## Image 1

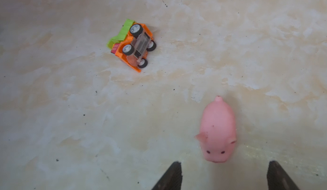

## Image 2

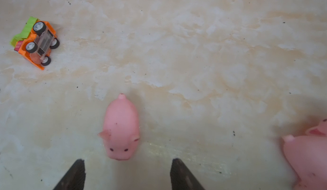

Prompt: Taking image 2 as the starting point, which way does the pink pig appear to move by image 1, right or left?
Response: Right

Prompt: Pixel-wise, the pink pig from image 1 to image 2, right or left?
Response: Left

